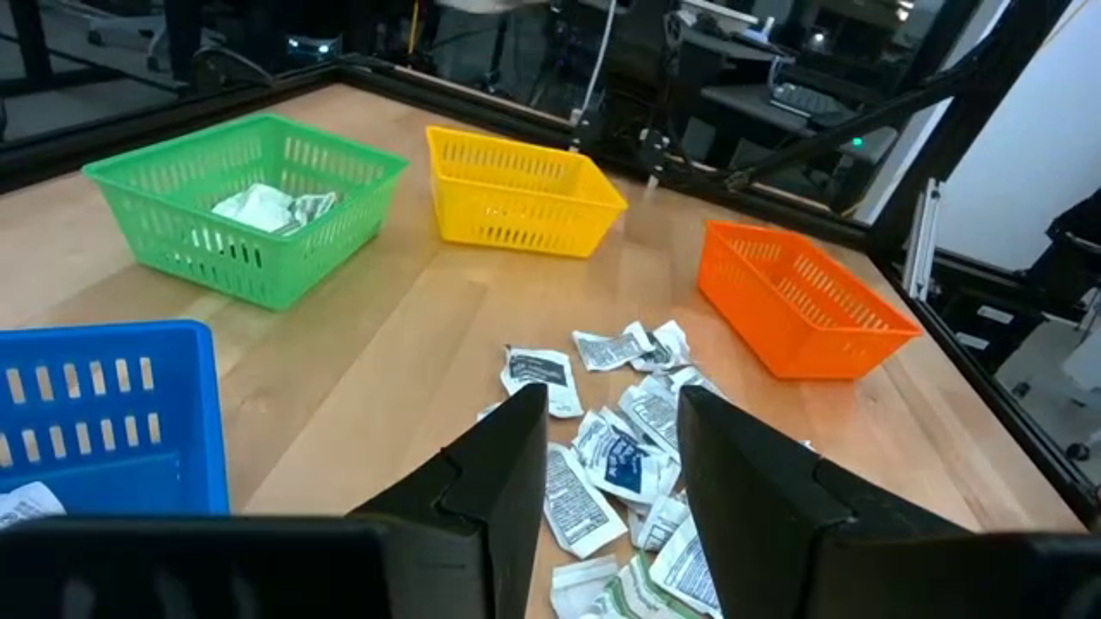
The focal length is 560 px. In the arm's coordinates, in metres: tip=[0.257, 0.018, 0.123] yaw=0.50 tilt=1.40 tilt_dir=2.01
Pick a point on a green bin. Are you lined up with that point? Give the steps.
Green bin: at (166, 181)
Going straight down, the gripper lands: below the picture
Error right in the picture ≈ -0.219 m
Error up in the picture ≈ 0.228 m
Picture right, in the arm's axes = (cos(yaw), sin(yaw)) = (cos(0.50), sin(0.50)) = (0.878, 0.479)
Picture up, in the arm's axes = (-sin(yaw), cos(yaw)) = (-0.479, 0.878)
Move = error right × picture right + error up × picture up = -0.219 × (0.878, 0.479) + 0.228 × (-0.479, 0.878) = (-0.301, 0.095) m
New position = tip + move = (0.257, 0.018) + (-0.301, 0.095) = (-0.044, 0.113) m
Distance to move = √((-0.301)² + 0.095²) = 0.316 m
Lined up (within 0.02 m)? 0.316 ≥ 0.02, so no
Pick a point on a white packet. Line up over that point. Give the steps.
White packet: at (582, 518)
Going straight down, the gripper lands: below the picture
Error right in the picture ≈ 0.037 m
Error up in the picture ≈ 0.079 m
Picture right, in the arm's axes = (cos(yaw), sin(yaw)) = (cos(0.50), sin(0.50)) = (0.878, 0.479)
Picture up, in the arm's axes = (-sin(yaw), cos(yaw)) = (-0.479, 0.878)
Move = error right × picture right + error up × picture up = 0.037 × (0.878, 0.479) + 0.079 × (-0.479, 0.878) = (-0.005, 0.087) m
New position = tip + move = (0.257, 0.018) + (-0.005, 0.087) = (0.252, 0.105) m
Distance to move = √((-0.005)² + 0.087²) = 0.087 m
Lined up already (within 0.02 m)? 0.087 ≥ 0.02, so no
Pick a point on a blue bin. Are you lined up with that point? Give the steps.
Blue bin: at (109, 386)
Going straight down, the gripper lands: below the picture
Error right in the picture ≈ -0.148 m
Error up in the picture ≈ 0.072 m
Picture right, in the arm's axes = (cos(yaw), sin(yaw)) = (cos(0.50), sin(0.50)) = (0.878, 0.479)
Picture up, in the arm's axes = (-sin(yaw), cos(yaw)) = (-0.479, 0.878)
Move = error right × picture right + error up × picture up = -0.148 × (0.878, 0.479) + 0.072 × (-0.479, 0.878) = (-0.164, -0.008) m
New position = tip + move = (0.257, 0.018) + (-0.164, -0.008) = (0.093, 0.010) m
Distance to move = √((-0.164)² + (-0.008)²) = 0.164 m
Lined up (within 0.02 m)? 0.164 ≥ 0.02, so no
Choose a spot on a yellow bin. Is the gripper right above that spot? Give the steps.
Yellow bin: at (525, 196)
Going straight down, the gripper lands: below the picture
Error right in the picture ≈ -0.013 m
Error up in the picture ≈ 0.312 m
Picture right, in the arm's axes = (cos(yaw), sin(yaw)) = (cos(0.50), sin(0.50)) = (0.878, 0.479)
Picture up, in the arm's axes = (-sin(yaw), cos(yaw)) = (-0.479, 0.878)
Move = error right × picture right + error up × picture up = -0.013 × (0.878, 0.479) + 0.312 × (-0.479, 0.878) = (-0.161, 0.268) m
New position = tip + move = (0.257, 0.018) + (-0.161, 0.268) = (0.096, 0.286) m
Distance to move = √((-0.161)² + 0.268²) = 0.313 m
Lined up (within 0.02 m)? 0.313 ≥ 0.02, so no
